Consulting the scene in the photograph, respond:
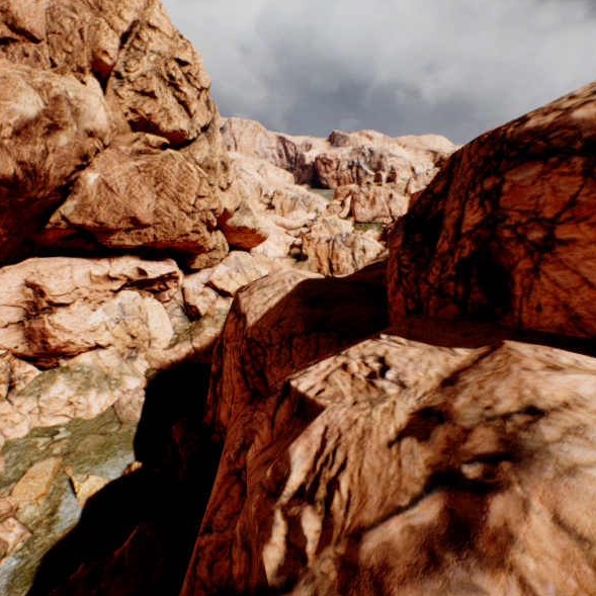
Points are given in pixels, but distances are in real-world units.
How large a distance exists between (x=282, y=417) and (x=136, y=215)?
88.1 ft

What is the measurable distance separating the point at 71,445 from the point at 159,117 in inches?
1137

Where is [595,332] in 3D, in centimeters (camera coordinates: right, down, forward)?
(612, 71, 661)

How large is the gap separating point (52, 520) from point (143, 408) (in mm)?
9240

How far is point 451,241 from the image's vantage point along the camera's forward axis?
957 cm

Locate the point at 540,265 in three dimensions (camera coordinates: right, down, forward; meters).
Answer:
(5.54, -0.74, 7.35)

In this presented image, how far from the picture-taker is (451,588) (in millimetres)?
3191

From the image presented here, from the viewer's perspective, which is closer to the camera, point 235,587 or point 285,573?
point 285,573

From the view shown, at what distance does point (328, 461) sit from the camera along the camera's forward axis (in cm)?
554

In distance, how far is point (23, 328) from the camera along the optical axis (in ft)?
82.6

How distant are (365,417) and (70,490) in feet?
75.6

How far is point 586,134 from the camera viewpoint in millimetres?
6991

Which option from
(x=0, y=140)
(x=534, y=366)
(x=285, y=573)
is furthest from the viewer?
(x=0, y=140)

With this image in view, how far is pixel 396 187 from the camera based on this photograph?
58.6 m

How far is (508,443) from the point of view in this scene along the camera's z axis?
13.9ft

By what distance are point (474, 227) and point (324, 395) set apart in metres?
6.17

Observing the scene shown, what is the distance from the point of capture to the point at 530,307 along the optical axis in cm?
765

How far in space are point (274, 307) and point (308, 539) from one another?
13.2 meters

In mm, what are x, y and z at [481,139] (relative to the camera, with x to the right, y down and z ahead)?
(5420, -4697, 9543)

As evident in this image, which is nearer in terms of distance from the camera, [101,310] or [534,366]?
[534,366]

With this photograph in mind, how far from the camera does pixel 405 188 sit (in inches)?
2317

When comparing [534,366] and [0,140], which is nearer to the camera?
[534,366]

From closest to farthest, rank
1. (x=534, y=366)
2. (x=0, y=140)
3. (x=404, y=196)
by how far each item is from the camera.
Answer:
(x=534, y=366) < (x=0, y=140) < (x=404, y=196)
